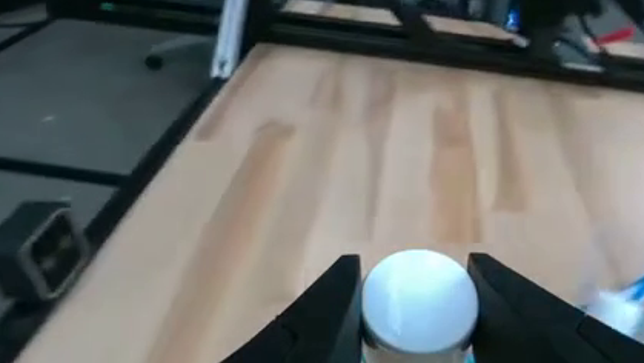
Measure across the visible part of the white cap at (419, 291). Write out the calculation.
Real size ≈ 2.1 cm
Endpoints: (419, 249), (419, 353)
Apparent size = 353 - 249 = 104 px
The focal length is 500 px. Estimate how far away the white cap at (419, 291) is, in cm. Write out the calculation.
Depth = focal length × real size / apparent size = 500 × 2.1 / 104 = 10.1 cm
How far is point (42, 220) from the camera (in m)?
0.291
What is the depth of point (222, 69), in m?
0.567
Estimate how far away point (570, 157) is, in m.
0.502
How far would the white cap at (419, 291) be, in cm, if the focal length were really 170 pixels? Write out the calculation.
Depth = focal length × real size / apparent size = 170 × 2.1 / 104 = 3.4 cm
